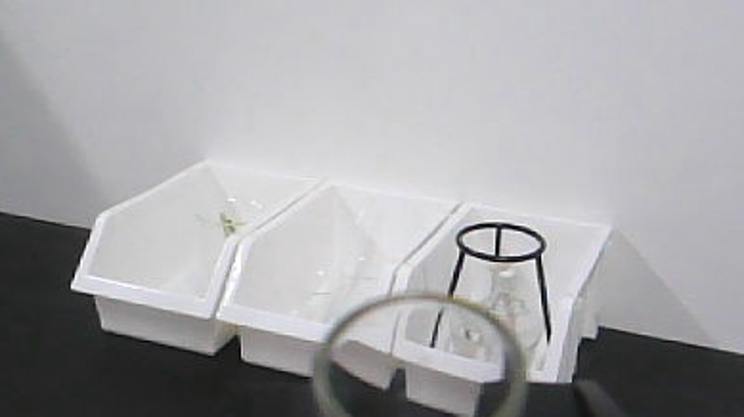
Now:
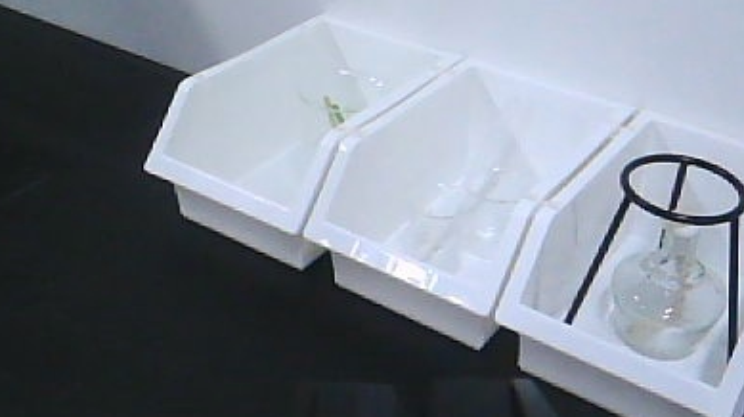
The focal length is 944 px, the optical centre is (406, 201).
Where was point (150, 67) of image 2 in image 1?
[47, 227]
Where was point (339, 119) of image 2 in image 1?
[232, 231]
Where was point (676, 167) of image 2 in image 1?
[493, 231]
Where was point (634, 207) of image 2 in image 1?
[468, 258]
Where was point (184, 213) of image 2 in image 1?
[105, 327]
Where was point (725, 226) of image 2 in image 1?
[533, 263]
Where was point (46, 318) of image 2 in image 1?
[2, 412]
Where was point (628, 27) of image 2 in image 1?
[445, 141]
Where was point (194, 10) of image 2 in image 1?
[87, 171]
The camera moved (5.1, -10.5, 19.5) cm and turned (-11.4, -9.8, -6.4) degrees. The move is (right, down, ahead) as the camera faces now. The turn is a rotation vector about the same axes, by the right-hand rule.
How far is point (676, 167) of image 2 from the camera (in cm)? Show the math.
Match in image 1: (493, 231)
Lens distortion: small
Without the rotation = (493, 231) rotated by (11.4, 9.8, 6.4) degrees = (669, 59)
Disparity in y = 59 - 167 = -108 px
Pixels from centre = 59 - 201 = -142 px
Depth = (focal length * move down - pixels from centre * move ahead) / disparity = (944 * (-10.5) - (-142) * 19.5) / (-108) = (-9912 - (-2769)) / (-108) = -7143 / (-108) = 66.1 cm
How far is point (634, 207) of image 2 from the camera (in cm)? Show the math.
Match in image 1: (468, 258)
Lens distortion: small
Without the rotation = (468, 258) rotated by (11.4, 9.8, 6.4) degrees = (639, 84)
Disparity in y = 84 - 207 = -123 px
Pixels from centre = 84 - 201 = -117 px
Depth = (focal length * move down - pixels from centre * move ahead) / disparity = (944 * (-10.5) - (-117) * 19.5) / (-123) = (-9912 - (-2281.5)) / (-123) = -7630.5 / (-123) = 62.0 cm
